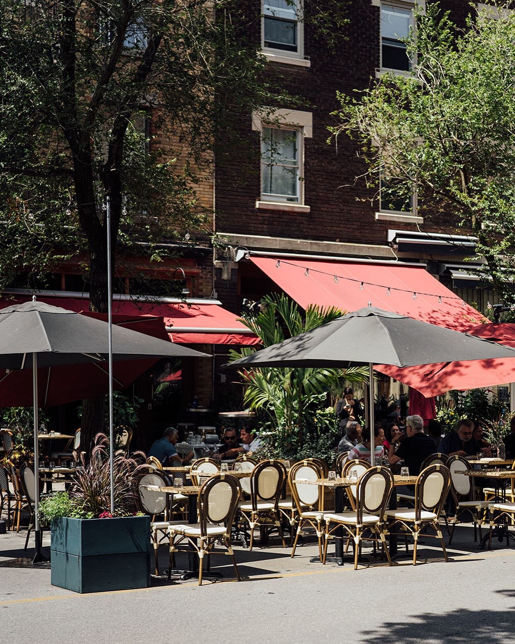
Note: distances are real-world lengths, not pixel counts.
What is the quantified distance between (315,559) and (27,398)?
172 inches

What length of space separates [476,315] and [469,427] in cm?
683

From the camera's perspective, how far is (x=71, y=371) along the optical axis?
12706 mm

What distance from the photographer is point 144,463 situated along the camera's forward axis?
40.7 ft

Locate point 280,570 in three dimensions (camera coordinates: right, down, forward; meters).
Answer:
(0.23, 2.55, 9.90)

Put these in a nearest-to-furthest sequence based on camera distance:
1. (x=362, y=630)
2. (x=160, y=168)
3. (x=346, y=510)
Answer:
(x=362, y=630)
(x=346, y=510)
(x=160, y=168)

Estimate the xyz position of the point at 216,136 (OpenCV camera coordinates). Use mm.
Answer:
(-651, -2940, 15343)

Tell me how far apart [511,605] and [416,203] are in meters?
16.2

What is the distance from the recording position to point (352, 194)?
2230 cm

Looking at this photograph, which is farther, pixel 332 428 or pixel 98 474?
pixel 332 428

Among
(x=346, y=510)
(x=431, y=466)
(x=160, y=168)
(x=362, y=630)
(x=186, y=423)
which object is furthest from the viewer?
(x=186, y=423)

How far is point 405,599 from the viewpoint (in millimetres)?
8240

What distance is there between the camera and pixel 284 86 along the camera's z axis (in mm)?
21442

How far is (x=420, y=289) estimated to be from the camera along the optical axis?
21659 mm

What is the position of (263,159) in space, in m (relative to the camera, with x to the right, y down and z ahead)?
(0.14, -3.59, 21.28)

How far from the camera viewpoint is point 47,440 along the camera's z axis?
17.5m

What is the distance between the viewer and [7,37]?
13.8 metres

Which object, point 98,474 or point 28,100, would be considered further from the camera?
point 28,100

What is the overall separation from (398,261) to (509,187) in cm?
467

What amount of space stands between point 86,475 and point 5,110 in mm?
6697

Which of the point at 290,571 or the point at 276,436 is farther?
the point at 276,436

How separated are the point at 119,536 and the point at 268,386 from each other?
6.37 meters

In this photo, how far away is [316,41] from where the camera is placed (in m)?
21.9
